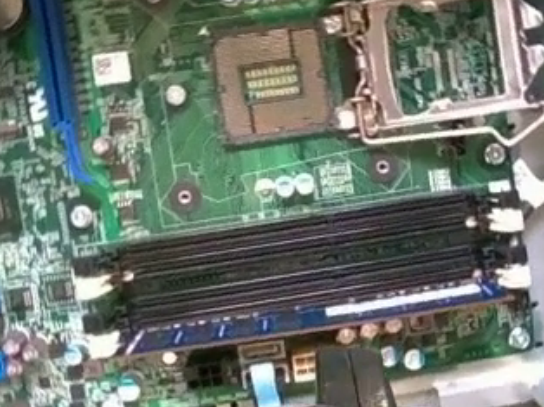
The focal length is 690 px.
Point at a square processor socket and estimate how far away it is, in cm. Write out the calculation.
Pixel: (271, 77)
Opposite edges: (263, 29), (280, 137)
Span in pixels = sqrt((280 - 263)^2 + (137 - 29)^2) = 109 px
Physical span: about 4.0 cm
Distance = focal length * physical span / span in pixels = 690 * 4.0 / 109 = 25.3 cm
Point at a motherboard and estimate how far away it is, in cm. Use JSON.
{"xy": [144, 64], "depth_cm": 25.3}
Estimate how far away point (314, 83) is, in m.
0.25
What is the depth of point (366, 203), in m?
0.26
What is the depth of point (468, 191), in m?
0.26
